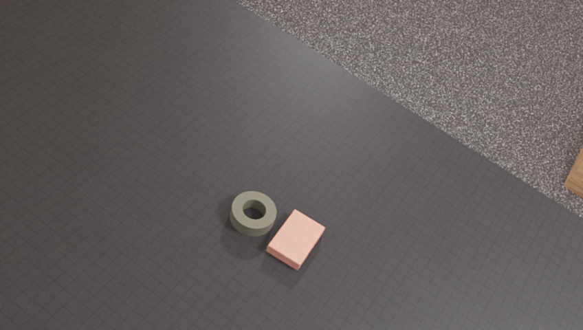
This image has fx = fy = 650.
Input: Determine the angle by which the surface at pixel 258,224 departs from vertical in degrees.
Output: 89°.
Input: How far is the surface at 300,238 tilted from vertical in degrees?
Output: 90°.
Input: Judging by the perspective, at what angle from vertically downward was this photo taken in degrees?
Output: 41°.
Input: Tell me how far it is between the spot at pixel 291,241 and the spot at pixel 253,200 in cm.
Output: 8 centimeters.
